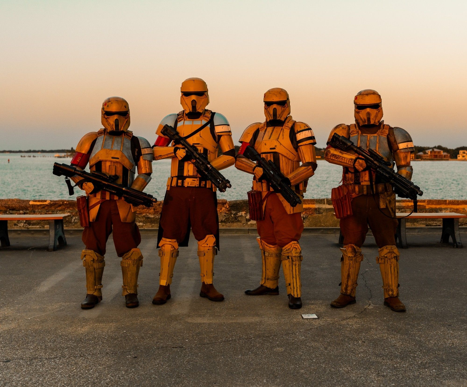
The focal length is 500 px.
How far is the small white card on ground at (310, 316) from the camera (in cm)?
473.4
